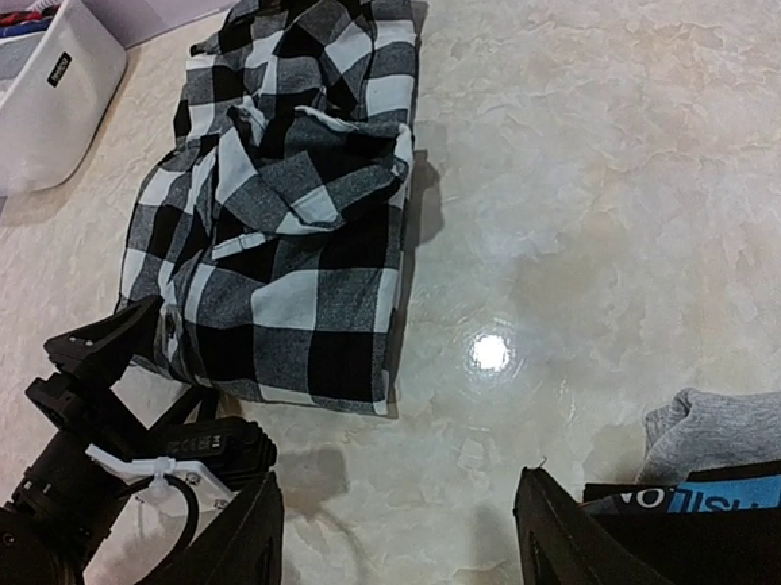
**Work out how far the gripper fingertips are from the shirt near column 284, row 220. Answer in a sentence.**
The shirt near column 284, row 220 sits 19.4 cm from the gripper's fingertips.

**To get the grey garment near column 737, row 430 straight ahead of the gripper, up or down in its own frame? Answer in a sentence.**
To aim directly at the grey garment near column 737, row 430, the end effector must shift, in its own frame, down.

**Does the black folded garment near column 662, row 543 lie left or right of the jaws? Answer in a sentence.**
To line up with the black folded garment near column 662, row 543, the gripper must shift right.

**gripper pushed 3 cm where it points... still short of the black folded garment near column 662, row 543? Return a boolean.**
false

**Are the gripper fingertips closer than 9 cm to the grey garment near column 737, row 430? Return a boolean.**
false

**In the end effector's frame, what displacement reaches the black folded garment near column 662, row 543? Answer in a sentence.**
Using the gripper's own axes, the move from the fingertips to the black folded garment near column 662, row 543 is 11.1 cm to the right, 8.1 cm down and 1.8 cm forward.

